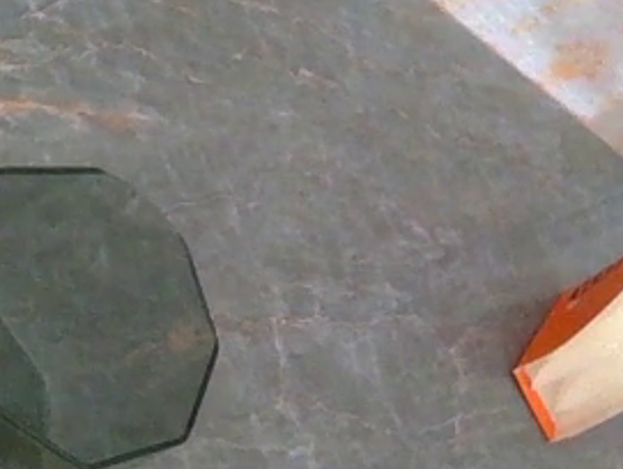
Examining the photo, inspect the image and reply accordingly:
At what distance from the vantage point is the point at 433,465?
47.0 cm

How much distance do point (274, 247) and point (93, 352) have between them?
226 mm

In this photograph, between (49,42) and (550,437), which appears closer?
(49,42)

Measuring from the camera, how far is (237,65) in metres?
0.484

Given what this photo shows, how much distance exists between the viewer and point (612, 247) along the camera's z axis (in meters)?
0.777

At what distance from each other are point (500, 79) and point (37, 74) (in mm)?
449

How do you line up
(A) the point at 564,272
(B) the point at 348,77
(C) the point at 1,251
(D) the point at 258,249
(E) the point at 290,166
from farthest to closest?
(A) the point at 564,272 → (B) the point at 348,77 → (E) the point at 290,166 → (D) the point at 258,249 → (C) the point at 1,251

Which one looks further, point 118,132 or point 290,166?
point 290,166

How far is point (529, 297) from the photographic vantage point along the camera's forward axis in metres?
0.626

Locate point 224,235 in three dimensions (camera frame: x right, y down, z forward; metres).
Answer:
(-0.041, 0.001, 0.423)

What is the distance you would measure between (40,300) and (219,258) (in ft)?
0.644

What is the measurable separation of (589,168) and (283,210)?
43.8 cm

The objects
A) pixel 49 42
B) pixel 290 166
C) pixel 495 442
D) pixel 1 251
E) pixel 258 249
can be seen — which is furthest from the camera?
pixel 495 442

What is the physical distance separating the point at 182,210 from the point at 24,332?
0.654 ft

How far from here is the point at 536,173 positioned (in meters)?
0.719

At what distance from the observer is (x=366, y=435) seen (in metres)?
0.439

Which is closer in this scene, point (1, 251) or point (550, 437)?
point (1, 251)

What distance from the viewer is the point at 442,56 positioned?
67.6 cm

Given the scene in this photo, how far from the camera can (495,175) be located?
660 mm

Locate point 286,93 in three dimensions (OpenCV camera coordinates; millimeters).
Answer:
(-14, -77, 507)

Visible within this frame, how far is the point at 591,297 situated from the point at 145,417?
1.419 feet

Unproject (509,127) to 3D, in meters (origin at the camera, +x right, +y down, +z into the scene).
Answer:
(0.154, -0.082, 0.715)

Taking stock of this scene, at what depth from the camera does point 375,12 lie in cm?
62.4
